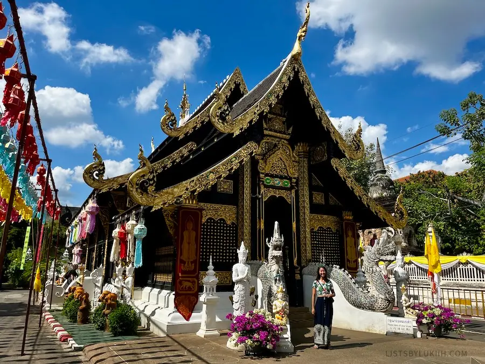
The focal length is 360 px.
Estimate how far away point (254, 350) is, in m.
5.607
